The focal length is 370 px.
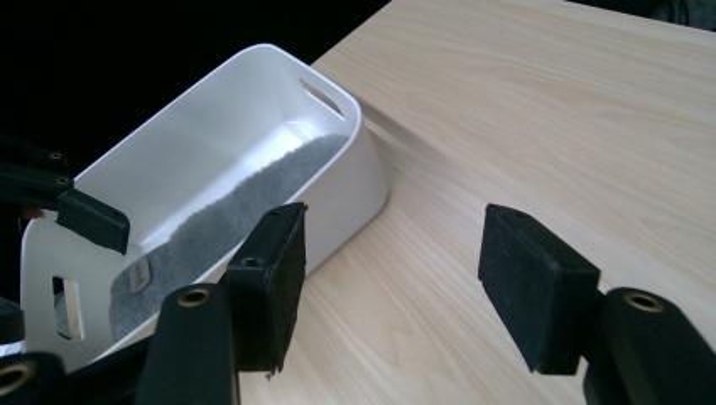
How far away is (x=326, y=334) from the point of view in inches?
10.78

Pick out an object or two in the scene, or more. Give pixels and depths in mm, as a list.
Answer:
- bin (355, 178): 259 mm

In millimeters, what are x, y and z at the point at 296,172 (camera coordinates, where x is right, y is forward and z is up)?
(-47, 284, 23)

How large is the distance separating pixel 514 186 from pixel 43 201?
0.30 metres

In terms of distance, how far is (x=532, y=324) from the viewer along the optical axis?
0.250ft

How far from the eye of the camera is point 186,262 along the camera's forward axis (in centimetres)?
27.0

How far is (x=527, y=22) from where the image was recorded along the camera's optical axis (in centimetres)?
38.0

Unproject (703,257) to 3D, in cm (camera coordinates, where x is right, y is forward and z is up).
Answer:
(20.7, 21.8, -3.3)

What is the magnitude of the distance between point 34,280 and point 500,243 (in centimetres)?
34.9

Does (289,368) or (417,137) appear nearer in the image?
(289,368)

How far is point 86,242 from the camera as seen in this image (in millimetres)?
349

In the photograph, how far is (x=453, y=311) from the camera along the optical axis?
0.25 meters

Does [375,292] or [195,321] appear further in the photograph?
[375,292]

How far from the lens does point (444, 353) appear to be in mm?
239

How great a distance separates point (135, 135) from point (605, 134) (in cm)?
40.3

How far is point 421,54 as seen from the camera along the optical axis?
412 mm

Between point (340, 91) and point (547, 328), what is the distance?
0.23 meters

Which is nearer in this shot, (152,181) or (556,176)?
(556,176)
